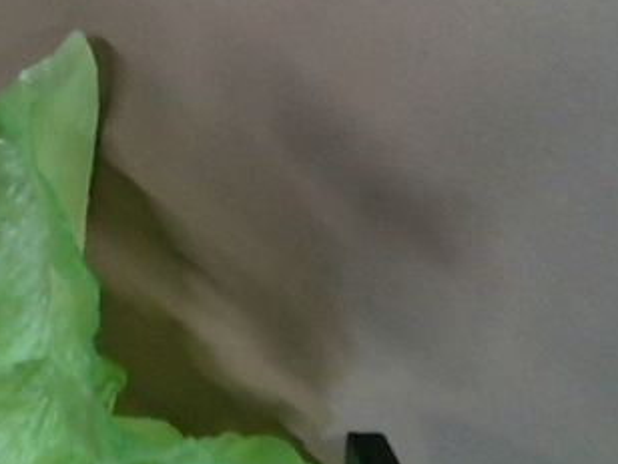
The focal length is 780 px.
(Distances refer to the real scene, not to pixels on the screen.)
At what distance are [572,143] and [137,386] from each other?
118mm

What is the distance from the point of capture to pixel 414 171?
15.1 cm

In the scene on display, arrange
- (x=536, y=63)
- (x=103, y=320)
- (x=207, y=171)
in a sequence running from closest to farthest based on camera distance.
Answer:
(x=536, y=63) → (x=207, y=171) → (x=103, y=320)

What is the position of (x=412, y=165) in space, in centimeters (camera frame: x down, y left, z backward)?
(-1.3, -1.9, -15.1)

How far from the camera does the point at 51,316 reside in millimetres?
162

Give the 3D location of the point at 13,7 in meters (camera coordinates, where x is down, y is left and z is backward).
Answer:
(-0.047, 0.061, -0.152)

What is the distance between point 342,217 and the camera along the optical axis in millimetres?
160

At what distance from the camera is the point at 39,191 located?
0.154 metres

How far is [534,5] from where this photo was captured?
132 mm

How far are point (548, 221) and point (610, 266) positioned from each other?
1.4 cm

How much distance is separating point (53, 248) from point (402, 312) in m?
0.073

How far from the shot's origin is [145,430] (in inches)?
6.56

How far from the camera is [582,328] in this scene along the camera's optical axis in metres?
0.161

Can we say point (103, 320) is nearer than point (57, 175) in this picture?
No

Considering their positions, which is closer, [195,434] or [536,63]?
[536,63]

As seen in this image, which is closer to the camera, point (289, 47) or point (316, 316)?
point (289, 47)

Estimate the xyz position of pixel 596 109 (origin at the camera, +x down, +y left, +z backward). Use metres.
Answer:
(-0.021, -0.048, -0.139)

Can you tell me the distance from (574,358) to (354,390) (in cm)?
4.6

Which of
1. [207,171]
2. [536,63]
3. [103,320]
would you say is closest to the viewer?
[536,63]

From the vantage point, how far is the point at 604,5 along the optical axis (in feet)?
0.426

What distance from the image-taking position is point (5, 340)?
0.573 ft

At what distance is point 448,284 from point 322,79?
49 millimetres
